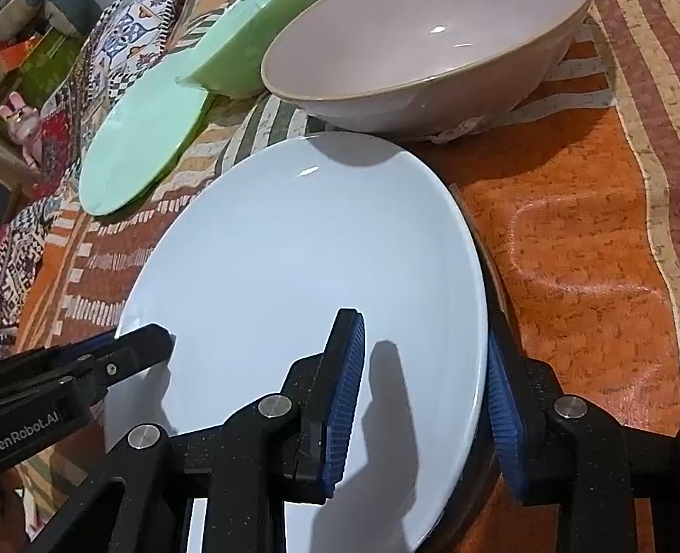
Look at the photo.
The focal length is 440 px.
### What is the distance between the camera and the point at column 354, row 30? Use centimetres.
About 21.4 centimetres from the camera.

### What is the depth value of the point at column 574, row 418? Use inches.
Around 2.7 inches.

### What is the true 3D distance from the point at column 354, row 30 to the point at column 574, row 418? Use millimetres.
Approximately 221 millimetres.

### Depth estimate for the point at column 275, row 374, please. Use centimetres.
Maybe 16.3 centimetres.

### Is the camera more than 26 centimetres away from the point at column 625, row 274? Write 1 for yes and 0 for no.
0

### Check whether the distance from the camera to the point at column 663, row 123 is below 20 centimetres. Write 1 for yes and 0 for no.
1

